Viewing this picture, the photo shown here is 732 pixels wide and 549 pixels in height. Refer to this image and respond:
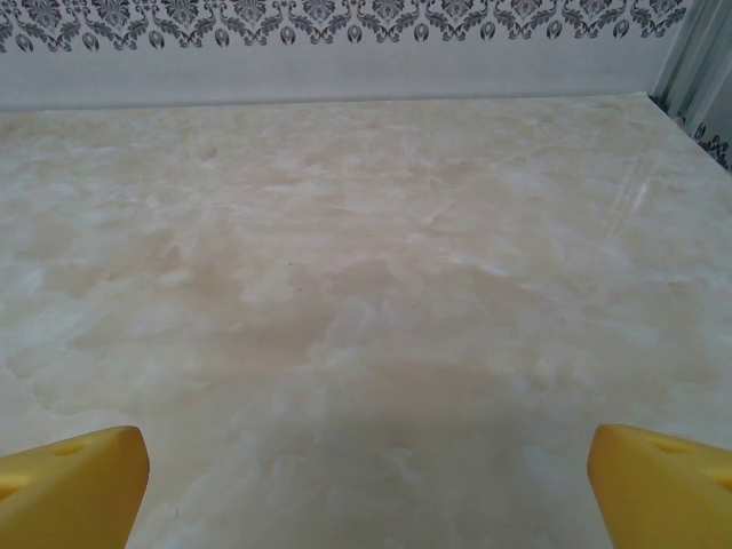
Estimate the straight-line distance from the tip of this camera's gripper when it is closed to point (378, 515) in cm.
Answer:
8.5

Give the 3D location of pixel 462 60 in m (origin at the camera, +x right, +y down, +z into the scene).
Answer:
(0.090, -0.204, 0.416)

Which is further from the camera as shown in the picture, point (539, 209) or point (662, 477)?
point (539, 209)

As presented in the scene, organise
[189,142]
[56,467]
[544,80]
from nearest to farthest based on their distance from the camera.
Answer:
[56,467], [189,142], [544,80]

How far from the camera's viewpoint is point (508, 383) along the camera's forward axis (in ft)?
0.650

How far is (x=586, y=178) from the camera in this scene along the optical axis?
308 millimetres

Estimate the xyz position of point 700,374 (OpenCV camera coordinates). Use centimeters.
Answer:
(15.0, 4.3, 19.9)

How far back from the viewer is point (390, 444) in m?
0.180

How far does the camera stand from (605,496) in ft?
0.294

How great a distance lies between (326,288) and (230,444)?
92 mm

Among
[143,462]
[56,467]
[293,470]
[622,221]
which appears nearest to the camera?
[56,467]

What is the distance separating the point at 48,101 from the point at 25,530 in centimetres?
49.8

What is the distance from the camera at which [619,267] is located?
0.248 metres

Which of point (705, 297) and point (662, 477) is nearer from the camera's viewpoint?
point (662, 477)

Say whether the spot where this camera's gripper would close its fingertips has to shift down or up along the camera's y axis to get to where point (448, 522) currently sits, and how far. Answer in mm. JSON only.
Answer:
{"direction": "down", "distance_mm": 51}

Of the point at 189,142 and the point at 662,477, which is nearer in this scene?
the point at 662,477

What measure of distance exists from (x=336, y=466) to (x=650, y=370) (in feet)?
0.478

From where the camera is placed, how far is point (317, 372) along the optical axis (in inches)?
8.04

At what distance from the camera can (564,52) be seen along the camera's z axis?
41.3 cm

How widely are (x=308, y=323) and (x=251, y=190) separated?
126 mm

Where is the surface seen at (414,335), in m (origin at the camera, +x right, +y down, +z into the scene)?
(0.023, 0.027, 0.218)

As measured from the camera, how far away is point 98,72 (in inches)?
16.46

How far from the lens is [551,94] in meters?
0.435

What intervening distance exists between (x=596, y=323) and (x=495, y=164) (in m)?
0.148

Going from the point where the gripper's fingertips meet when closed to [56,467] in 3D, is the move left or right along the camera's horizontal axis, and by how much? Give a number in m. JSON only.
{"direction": "left", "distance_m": 0.051}

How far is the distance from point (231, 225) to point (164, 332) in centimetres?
8.4

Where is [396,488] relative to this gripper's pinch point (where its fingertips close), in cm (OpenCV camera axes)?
(1.1, 4.3, 7.5)
